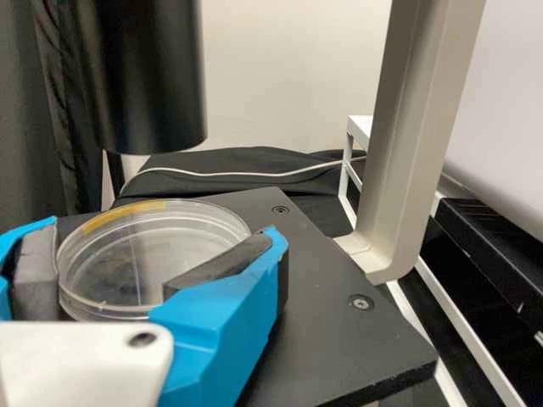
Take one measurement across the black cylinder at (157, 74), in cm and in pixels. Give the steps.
Physical size ≈ 4.2 cm
Opposite edges: (81, 78), (203, 72)
Apparent size = √((203 - 81)² + (78 - 72)²) = 122 px
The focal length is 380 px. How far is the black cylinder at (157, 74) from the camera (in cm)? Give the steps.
Distance from the camera = focal length · physical size / apparent size = 380 · 4.2 / 122 = 13.1 cm
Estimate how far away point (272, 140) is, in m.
0.883
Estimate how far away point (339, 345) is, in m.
0.159
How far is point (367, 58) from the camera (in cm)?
82.4
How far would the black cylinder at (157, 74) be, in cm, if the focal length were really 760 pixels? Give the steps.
Distance from the camera = focal length · physical size / apparent size = 760 · 4.2 / 122 = 26.2 cm
